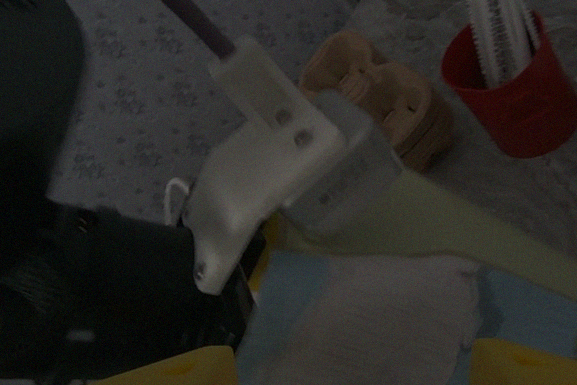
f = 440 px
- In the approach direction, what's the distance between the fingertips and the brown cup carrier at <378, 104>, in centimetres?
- 43.7 cm
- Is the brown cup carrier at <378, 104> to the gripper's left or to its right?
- Right
